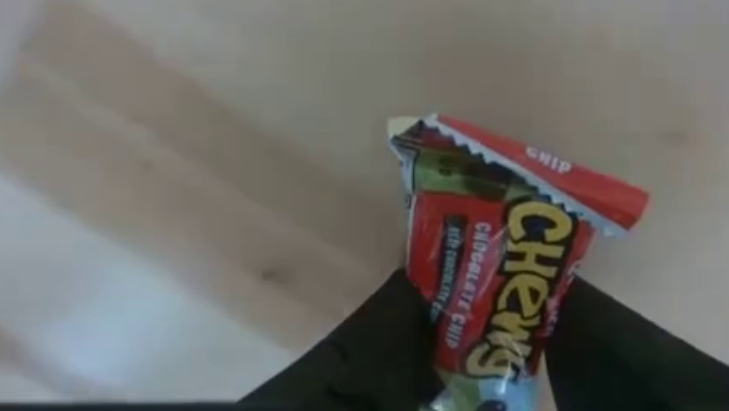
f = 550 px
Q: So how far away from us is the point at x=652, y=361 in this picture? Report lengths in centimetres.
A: 6.5 cm from the camera.
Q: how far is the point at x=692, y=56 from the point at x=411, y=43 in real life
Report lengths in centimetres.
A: Looks like 4.6 cm.
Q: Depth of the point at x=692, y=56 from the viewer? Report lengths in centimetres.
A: It's about 8.4 cm away.
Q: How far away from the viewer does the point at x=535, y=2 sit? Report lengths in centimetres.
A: Roughly 8.3 cm from the viewpoint.
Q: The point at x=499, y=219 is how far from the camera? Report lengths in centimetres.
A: It's roughly 8.2 cm from the lens.
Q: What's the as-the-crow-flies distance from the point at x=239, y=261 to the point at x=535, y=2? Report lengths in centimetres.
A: Roughly 6.9 cm.
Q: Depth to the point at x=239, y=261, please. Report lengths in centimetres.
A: 10.6 cm from the camera.
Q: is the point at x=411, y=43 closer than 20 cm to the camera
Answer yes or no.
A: Yes
